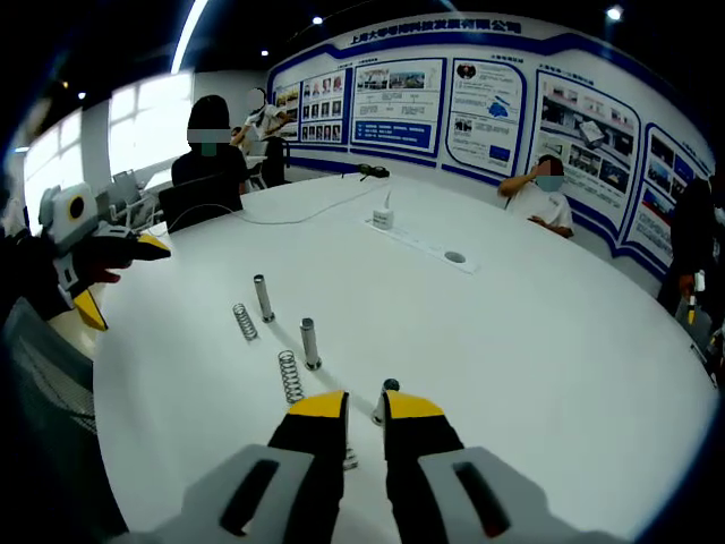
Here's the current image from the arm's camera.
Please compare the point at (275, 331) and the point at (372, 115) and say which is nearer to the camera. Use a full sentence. Between the point at (372, 115) and the point at (275, 331), the nearer to the camera turns out to be the point at (275, 331).
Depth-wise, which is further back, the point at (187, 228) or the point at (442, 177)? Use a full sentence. Looking at the point at (187, 228) and the point at (442, 177), the one further back is the point at (442, 177).
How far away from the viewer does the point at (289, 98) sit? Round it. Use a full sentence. From the lens, the point at (289, 98) is about 3.0 meters away.
